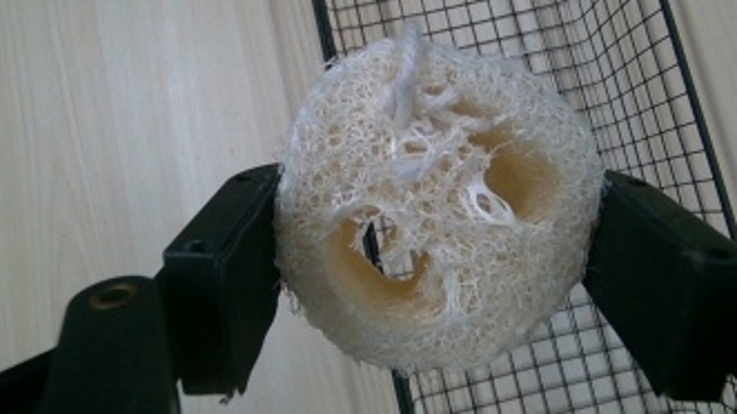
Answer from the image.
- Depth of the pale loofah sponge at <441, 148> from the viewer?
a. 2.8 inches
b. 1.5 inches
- a.
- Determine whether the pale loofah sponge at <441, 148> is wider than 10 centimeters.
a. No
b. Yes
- a.
